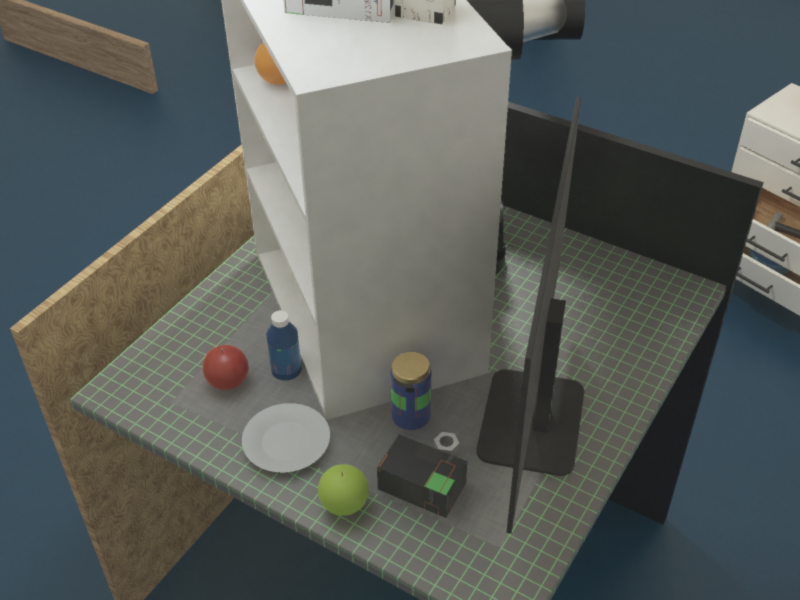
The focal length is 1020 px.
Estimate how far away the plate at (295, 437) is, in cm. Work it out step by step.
Actual span ≈ 15.3 cm
Edge pixels: (242, 437), (329, 437)
Span in pixels = 329 − 242 = 87 px
Depth = focal length × actual span ÷ span in pixels = 1020 × 15.3 ÷ 87 = 179.4 cm
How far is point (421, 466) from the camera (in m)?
1.69
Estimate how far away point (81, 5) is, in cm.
475.6
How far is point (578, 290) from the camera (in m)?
2.08
